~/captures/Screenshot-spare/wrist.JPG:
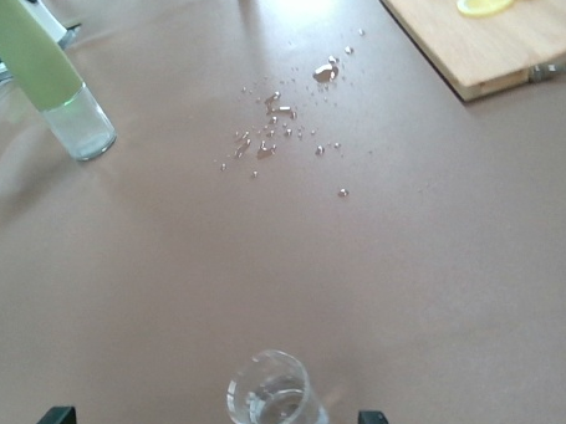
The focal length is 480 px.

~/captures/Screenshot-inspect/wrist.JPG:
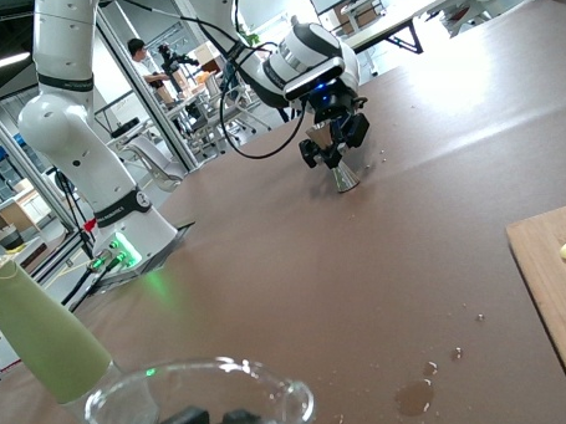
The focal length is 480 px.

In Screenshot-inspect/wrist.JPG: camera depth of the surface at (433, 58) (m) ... 1.34
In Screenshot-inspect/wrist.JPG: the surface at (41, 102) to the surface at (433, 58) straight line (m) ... 0.99
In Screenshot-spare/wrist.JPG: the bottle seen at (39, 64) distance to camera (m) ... 0.57
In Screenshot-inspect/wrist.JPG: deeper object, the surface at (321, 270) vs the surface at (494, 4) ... surface at (494, 4)
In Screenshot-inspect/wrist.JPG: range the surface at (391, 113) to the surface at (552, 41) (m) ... 0.32
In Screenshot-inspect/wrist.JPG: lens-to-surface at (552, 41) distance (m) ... 0.98
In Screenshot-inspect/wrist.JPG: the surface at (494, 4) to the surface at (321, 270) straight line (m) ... 2.24
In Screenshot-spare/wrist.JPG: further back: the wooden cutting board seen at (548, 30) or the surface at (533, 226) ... wooden cutting board seen at (548, 30)
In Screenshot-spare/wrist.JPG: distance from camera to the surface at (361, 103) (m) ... 0.55
